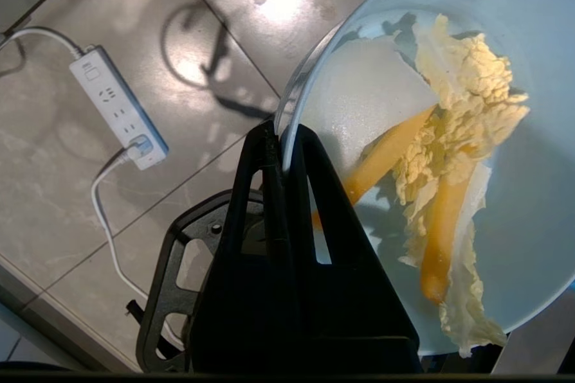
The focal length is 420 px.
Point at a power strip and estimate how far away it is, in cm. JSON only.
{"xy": [94, 70], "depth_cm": 68.1}
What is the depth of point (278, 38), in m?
0.714
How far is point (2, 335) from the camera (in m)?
0.739
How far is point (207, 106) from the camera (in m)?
0.744
